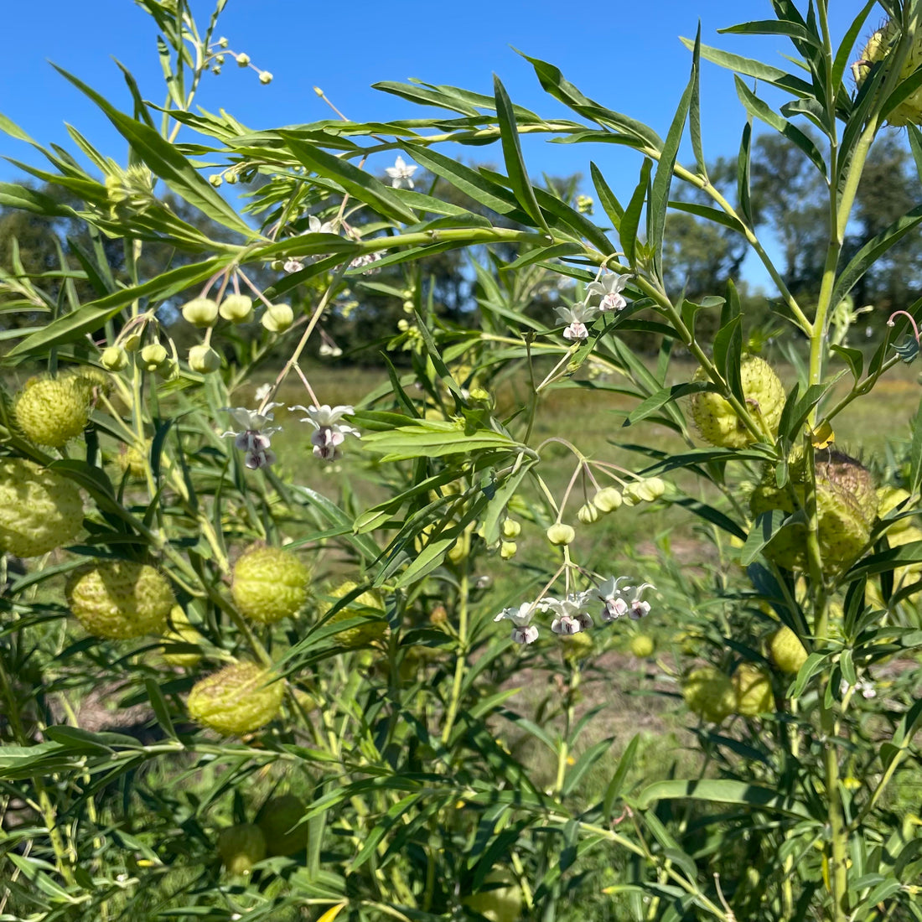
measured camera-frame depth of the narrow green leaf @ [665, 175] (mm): 435
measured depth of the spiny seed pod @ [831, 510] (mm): 517
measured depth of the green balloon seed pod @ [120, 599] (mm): 605
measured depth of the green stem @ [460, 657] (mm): 742
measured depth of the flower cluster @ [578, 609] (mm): 502
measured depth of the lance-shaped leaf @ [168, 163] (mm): 398
